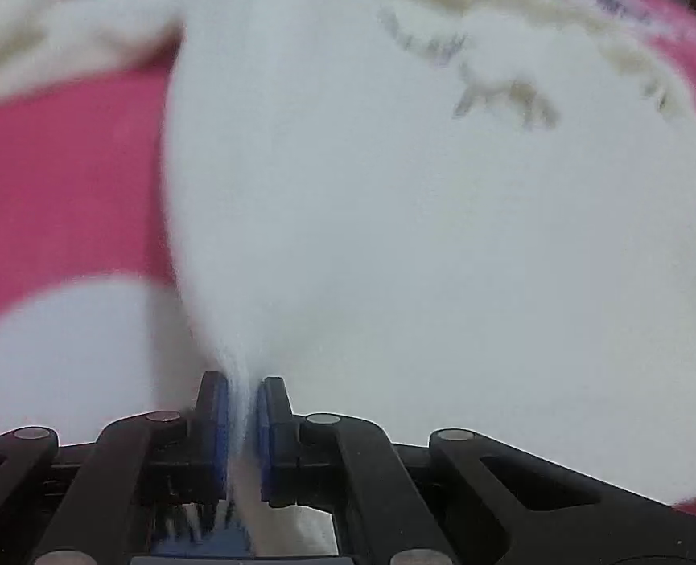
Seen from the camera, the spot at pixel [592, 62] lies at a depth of 19.8 inches.
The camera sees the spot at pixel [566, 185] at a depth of 13.8 inches.
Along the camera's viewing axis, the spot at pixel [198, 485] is 3.7 inches out.
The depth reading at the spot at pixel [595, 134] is 16.1 inches.
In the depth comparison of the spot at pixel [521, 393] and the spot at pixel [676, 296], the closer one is the spot at pixel [521, 393].
